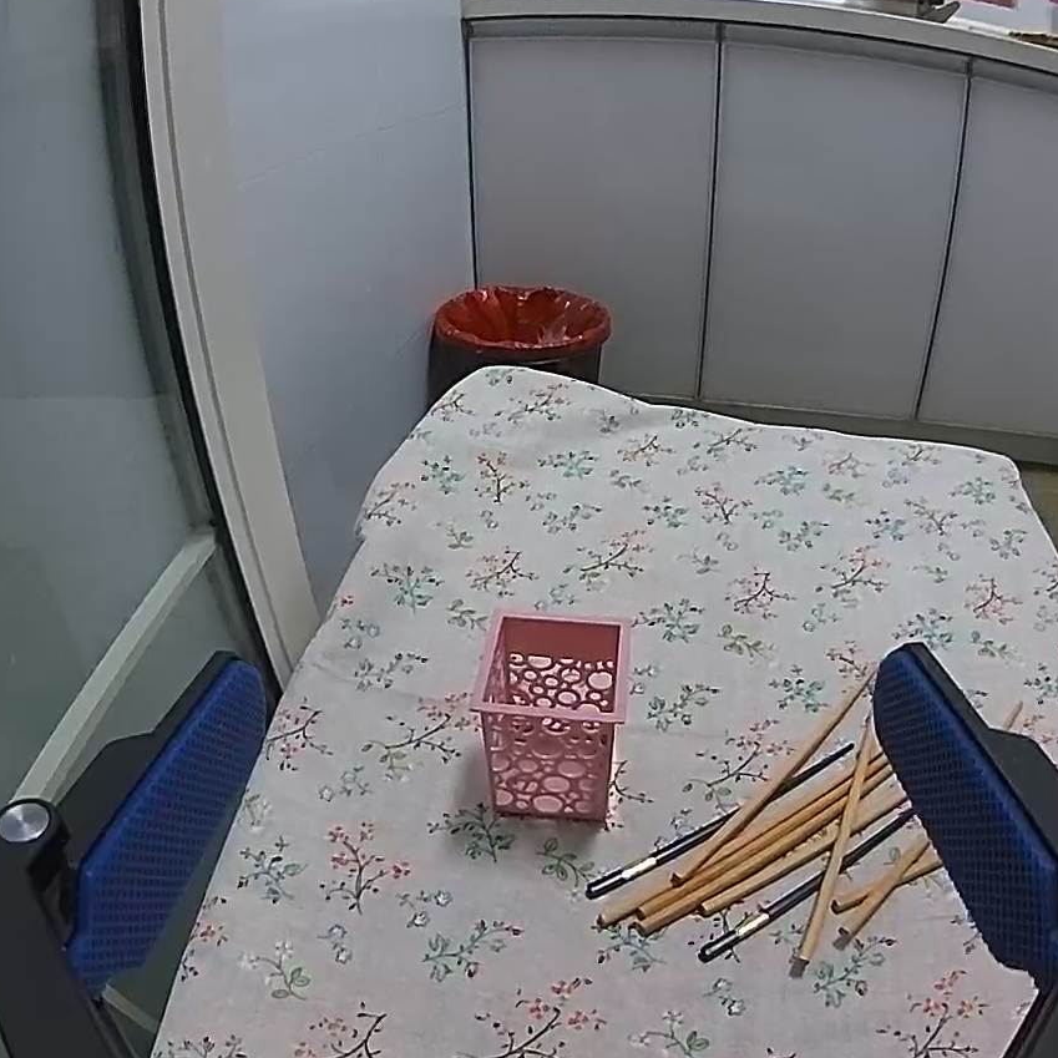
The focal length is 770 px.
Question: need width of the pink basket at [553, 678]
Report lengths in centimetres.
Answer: Just about 6.9 centimetres.

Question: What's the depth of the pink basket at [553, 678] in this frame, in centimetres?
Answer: 43.5 centimetres.

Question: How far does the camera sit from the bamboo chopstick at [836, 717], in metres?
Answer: That's 0.461 metres.

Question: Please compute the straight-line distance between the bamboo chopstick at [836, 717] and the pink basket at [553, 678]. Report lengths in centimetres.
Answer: ~19.1 centimetres

